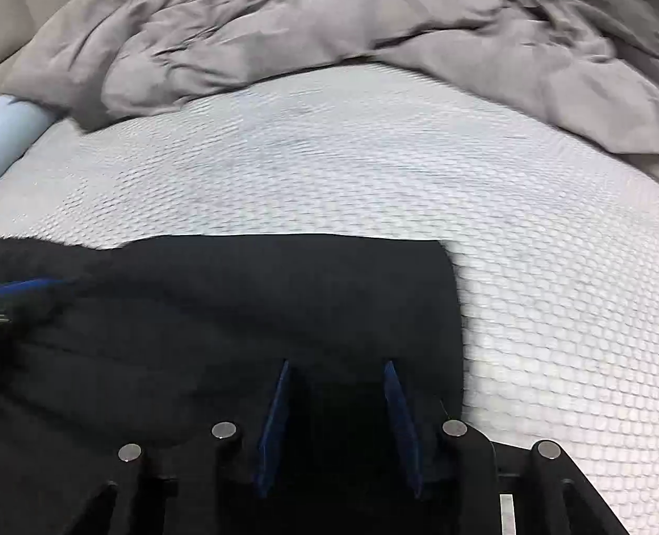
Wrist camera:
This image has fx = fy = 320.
[request] So how far away from us is the spot at 306,279 in this picture (centimeters)?
[reply] 13.3 cm
[request] Could you estimate how far the spot at 127,386 is from the camera (centimeters)?
[reply] 10.2 cm
[request] Okay, the spot at 109,409 versus the spot at 107,478: which one's closer to the camera?
[reply] the spot at 107,478
[request] Give me the range from the camera to the spot at 252,466. Report lengths in centimeters.
[reply] 6.0 cm
[request] Tell me how far into the scene the spot at 514,167 sits, measured from the camera. Report lengths in centimeters.
[reply] 21.3 cm
[request] What distance separates the spot at 256,424 from the camera (centimeters)?
[reply] 7.4 cm
[request] I'm wondering how far the spot at 514,167 is from the spot at 306,279. Report lengths in centimeters.
[reply] 19.5 cm
